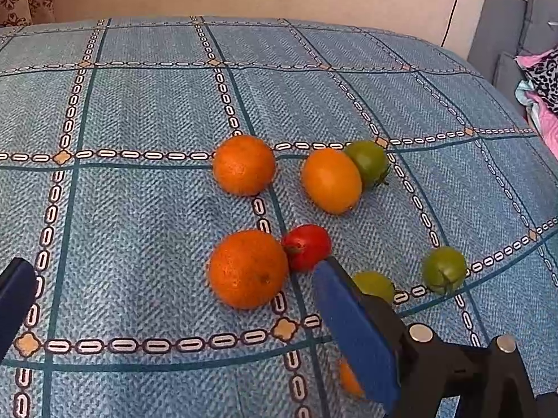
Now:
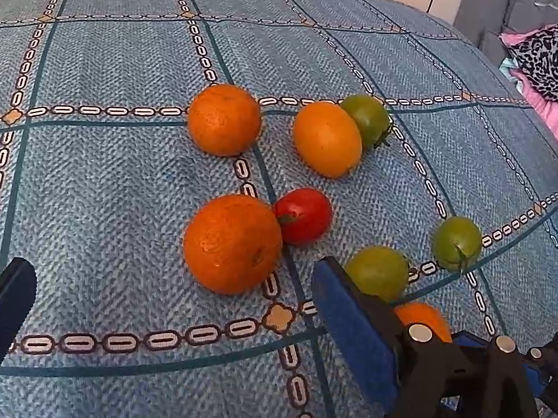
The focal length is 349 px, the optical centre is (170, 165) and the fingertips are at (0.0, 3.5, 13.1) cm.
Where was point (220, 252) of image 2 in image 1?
[237, 276]
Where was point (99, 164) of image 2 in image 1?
[140, 201]
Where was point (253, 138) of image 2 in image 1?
[269, 180]
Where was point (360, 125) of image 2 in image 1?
[360, 169]
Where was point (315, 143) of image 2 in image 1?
[321, 186]
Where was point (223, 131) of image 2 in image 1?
[242, 177]
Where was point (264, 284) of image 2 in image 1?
[273, 302]
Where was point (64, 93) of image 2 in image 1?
[107, 138]
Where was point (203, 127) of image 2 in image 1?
[226, 172]
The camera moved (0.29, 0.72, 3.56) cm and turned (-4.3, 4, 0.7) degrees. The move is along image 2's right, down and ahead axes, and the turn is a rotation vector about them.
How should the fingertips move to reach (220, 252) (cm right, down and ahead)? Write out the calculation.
In image 1: (237, 276)
Lens distortion: small
With the camera's turn undone = (237, 276) rotated by (4.3, -4, -0.7) degrees = (212, 246)
Disparity in x = 212 − 220 = -8 px, too small to triangulate
Estimated depth ≈ 11.5 cm
Right of the camera = (x − centre x) × depth / focal length = (220 − 170) × 11.5 / 349 = 1.6 cm
Down from the camera = (y − centre y) × depth / focal length = (252 − 165) × 11.5 / 349 = 2.9 cm
Offset = (right, down, depth) − fingertips = (1.6, 2.9, 11.5) − (0.0, 3.5, 13.1) = (1.6, -0.6, -1.6) cm
Would the fingertips close on that exact spot? yes
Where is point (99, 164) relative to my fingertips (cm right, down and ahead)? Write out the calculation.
In image 1: (140, 201)
Lens distortion: small
With the camera's turn undone = (140, 201) rotated by (4.3, -4, -0.7) degrees = (116, 175)
Disparity in x = 116 − 99 = 17 px
Pixels from centre = 116 − 170 = -54 px
Depth = (focal length × move right − pixels from centre × move ahead) / disparity = (349 × 0.29 − (-54) × 3.56) / 17 = (101.21 − (-192.24)) / 17 = 293.45 / 17 = 17.3 cm
Right of the camera = (x − centre x) × depth / focal length = (99 − 170) × 17.3 / 349 = -3.5 cm
Down from the camera = (y − centre y) × depth / focal length = (164 − 165) × 17.3 / 349 = 0.0 cm
Offset = (right, down, depth) − fingertips = (-3.5, 0.0, 17.3) − (0.0, 3.5, 13.1) = (-3.5, -3.5, 4.2) cm
Would the fingertips close on that exact spot? no
